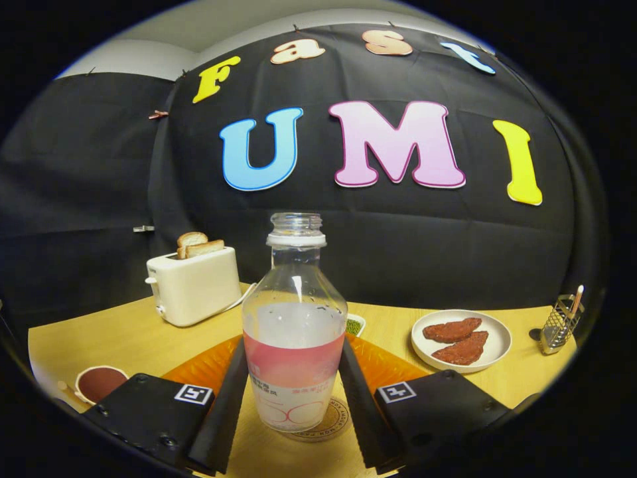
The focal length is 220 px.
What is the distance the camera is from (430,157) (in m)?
0.446

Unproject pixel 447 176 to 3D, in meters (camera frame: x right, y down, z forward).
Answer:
(0.314, -0.172, 0.439)

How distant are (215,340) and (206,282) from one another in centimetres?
15.3

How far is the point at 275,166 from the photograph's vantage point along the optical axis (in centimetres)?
59.1

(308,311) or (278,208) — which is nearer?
(308,311)

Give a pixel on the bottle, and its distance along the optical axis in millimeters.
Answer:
(294, 332), 93 millimeters

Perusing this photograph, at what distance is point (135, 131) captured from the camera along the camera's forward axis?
2.198ft

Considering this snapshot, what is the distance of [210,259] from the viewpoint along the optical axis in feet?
1.422

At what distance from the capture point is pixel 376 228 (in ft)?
1.690

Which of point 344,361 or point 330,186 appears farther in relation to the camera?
point 330,186

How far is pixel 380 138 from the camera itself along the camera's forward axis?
48.1cm

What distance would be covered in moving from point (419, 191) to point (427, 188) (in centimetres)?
2.5

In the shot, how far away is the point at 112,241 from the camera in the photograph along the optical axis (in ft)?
2.066

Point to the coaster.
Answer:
(332, 425)

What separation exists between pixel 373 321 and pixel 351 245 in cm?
22.1

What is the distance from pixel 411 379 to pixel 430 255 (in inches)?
18.16

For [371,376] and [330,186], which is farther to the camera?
[330,186]

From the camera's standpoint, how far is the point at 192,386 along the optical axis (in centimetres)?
5.8

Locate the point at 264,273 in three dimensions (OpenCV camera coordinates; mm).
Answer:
(-165, 122, 645)
